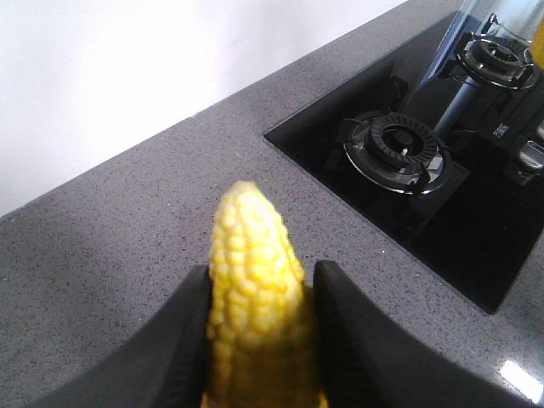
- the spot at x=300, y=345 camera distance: 7.6 centimeters
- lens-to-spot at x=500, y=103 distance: 84.1 centimeters
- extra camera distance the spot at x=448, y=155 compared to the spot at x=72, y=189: 14.0 centimeters
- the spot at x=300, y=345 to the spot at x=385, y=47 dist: 92.7 centimeters
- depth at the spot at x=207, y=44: 60.9 centimeters
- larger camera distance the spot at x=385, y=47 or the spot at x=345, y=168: the spot at x=385, y=47
